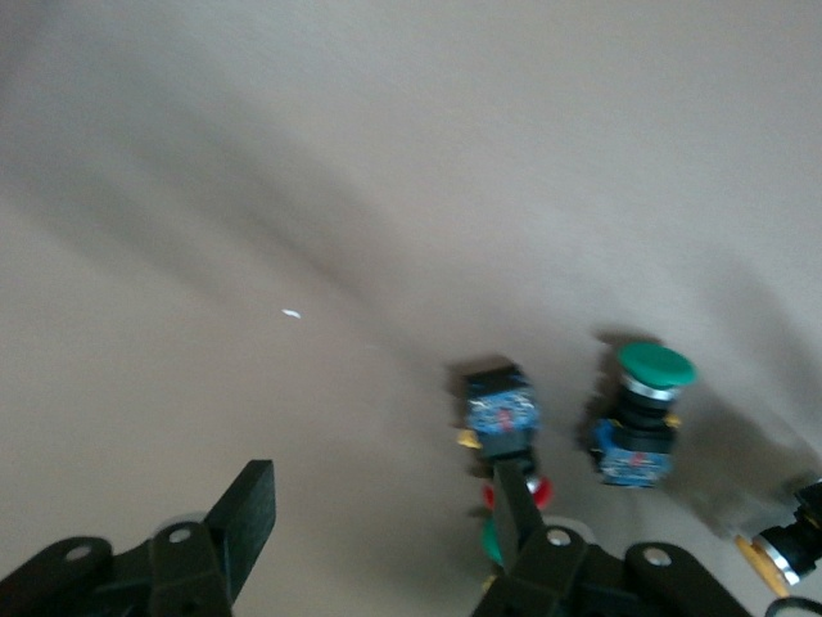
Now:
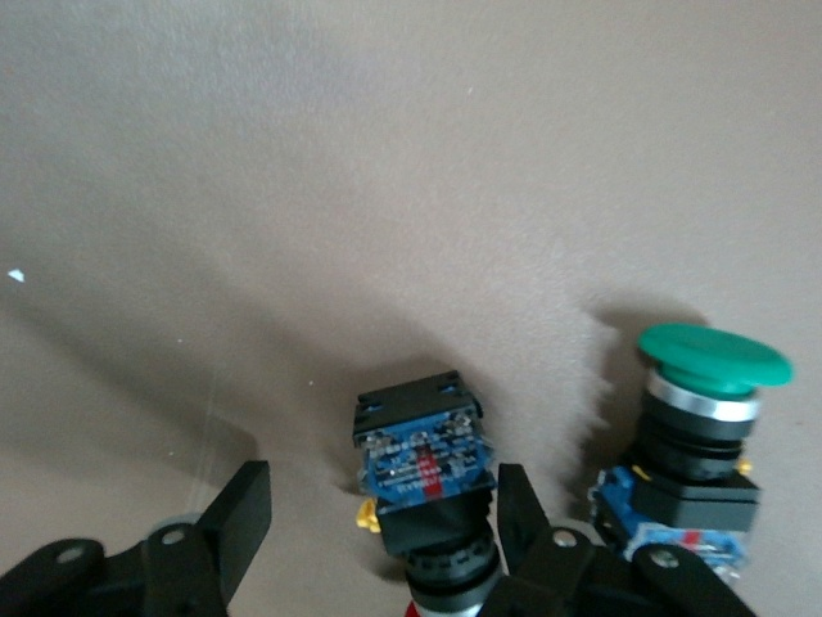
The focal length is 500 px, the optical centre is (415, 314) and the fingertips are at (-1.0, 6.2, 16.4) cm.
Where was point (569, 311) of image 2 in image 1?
[582, 334]
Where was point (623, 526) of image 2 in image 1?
[603, 449]
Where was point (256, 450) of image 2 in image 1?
[406, 407]
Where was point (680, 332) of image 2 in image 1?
[641, 350]
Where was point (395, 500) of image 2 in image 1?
[487, 431]
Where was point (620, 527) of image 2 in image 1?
[602, 450]
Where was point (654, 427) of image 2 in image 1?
[623, 401]
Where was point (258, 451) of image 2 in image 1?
[407, 407]
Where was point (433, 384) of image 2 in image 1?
[506, 374]
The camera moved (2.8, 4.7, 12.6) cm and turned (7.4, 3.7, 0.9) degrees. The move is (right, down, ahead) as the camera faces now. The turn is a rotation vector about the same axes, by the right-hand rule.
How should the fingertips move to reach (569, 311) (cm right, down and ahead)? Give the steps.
Match in image 1: (582, 334)
Lens distortion: small
Without the rotation = (582, 334) rotated by (-7.4, -3.7, -0.9) degrees = (550, 396)
Disparity in y = 396 - 311 = 85 px
Pixels from centre = 396 - 314 = 82 px
Depth = (focal length * move down - pixels from centre * move ahead) / disparity = (500 * 4.7 - 82 * 12.6) / 85 = (2350 - 1033.2) / 85 = 1316.8 / 85 = 15.5 cm
Right of the camera = (x - centre x) * depth / focal length = (569 - 415) * 15.5 / 500 = 4.8 cm
Down from the camera = (y - centre y) * depth / focal length = (311 - 314) * 15.5 / 500 = -0.1 cm
From the fingertips = (right, down, depth) - fingertips = (4.8, -0.1, 15.5) - (-1.0, 6.2, 16.4) = (5.8, -6.3, -0.9) cm
Between the fingers? no
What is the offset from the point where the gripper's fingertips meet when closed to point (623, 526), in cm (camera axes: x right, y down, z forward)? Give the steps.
Match in image 1: (603, 449)
Lens distortion: small
Without the rotation = (603, 449) rotated by (-7.4, -3.7, -0.9) degrees = (577, 514)
Disparity in x = 577 - 623 = -46 px
Pixels from centre = 577 - 415 = 162 px
Depth = (focal length * move right - pixels from centre * move ahead) / disparity = (500 * 2.8 - 162 * 12.6) / (-46) = (1400 - 2041.2) / (-46) = -641.2 / (-46) = 13.9 cm
Right of the camera ~ 5.9 cm
Down from the camera ~ 6.0 cm
From the fingertips = (right, down, depth) - fingertips = (5.9, 6.0, 13.9) - (-1.0, 6.2, 16.4) = (6.9, -0.2, -2.5) cm
Between the fingers? no
